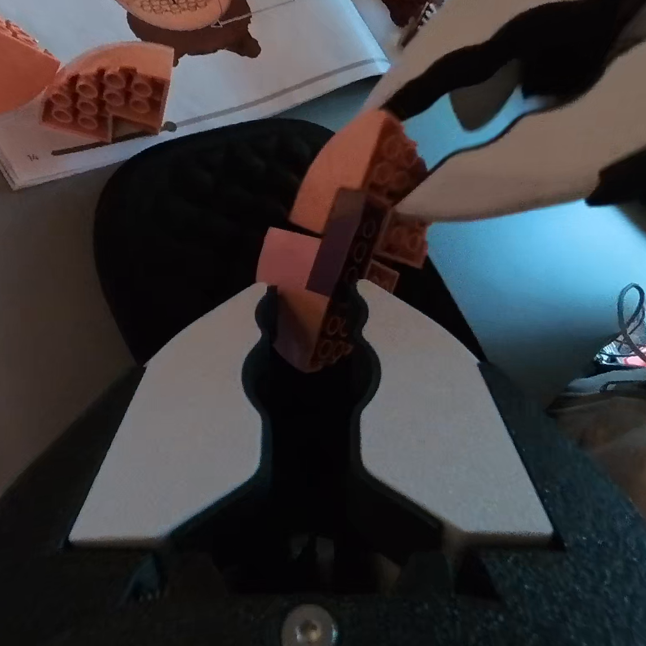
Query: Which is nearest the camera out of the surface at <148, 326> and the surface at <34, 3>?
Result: the surface at <148, 326>
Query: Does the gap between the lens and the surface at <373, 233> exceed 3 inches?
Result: yes
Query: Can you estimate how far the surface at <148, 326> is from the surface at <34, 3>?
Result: about 5.4 inches
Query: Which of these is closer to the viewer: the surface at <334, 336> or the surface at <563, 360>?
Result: the surface at <334, 336>
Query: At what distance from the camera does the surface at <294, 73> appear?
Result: about 8.3 inches
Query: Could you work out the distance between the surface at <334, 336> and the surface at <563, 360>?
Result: about 6.3 inches
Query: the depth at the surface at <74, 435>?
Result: about 3.1 inches
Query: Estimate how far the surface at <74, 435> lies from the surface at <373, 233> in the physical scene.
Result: about 4.0 inches
